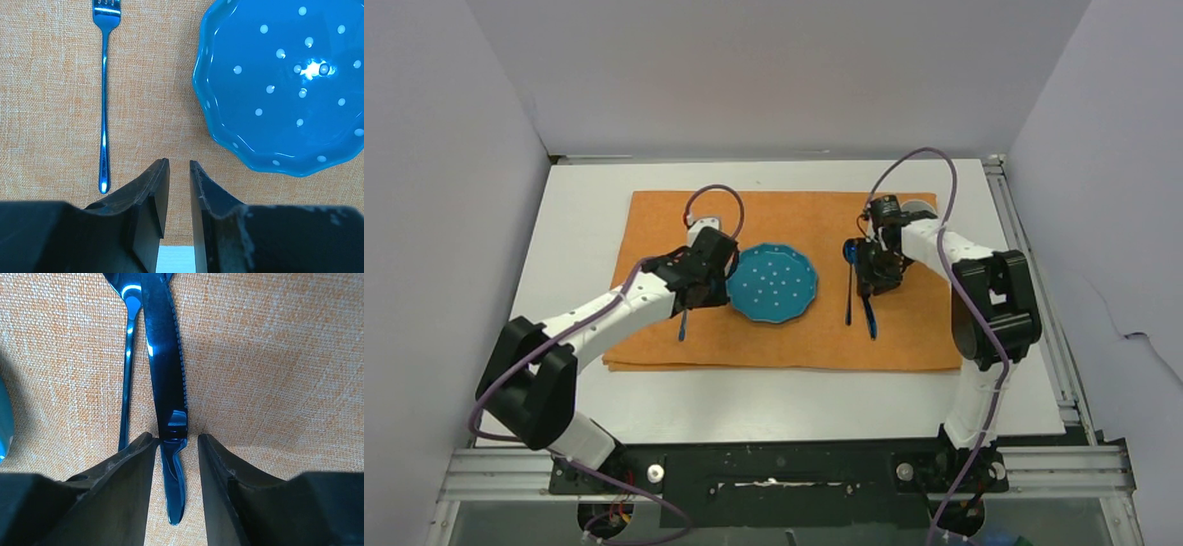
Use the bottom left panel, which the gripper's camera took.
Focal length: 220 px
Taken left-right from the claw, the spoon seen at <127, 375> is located 29 millimetres left.
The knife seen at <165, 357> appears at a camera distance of 122 millimetres.
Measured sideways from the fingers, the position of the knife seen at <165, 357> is 6 millimetres left.
